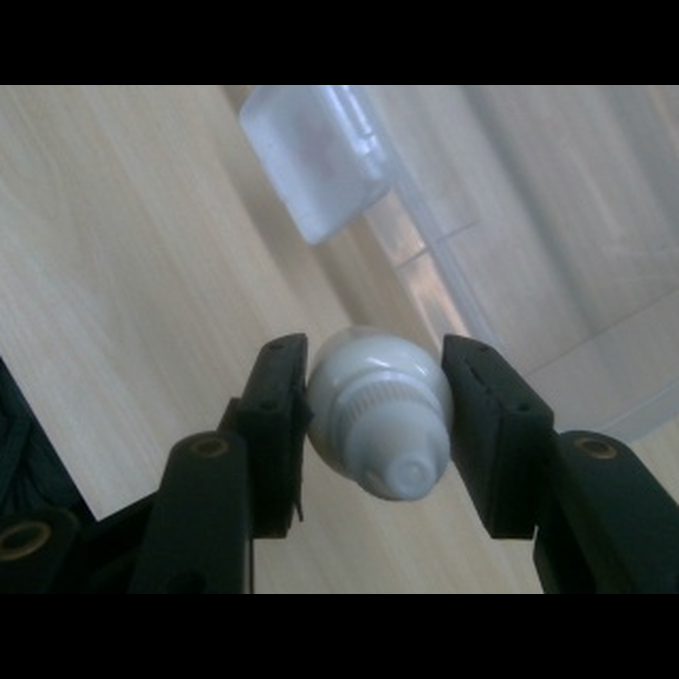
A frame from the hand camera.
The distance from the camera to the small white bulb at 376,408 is 79mm.
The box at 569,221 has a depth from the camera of 272mm.
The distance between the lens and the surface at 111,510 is 259mm.
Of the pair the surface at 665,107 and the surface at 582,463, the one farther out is the surface at 665,107.
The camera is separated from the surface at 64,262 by 252mm.
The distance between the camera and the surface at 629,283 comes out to 277mm.
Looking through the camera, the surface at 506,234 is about 270mm away.
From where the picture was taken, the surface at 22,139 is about 248mm away.
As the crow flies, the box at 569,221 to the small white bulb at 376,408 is 246mm.
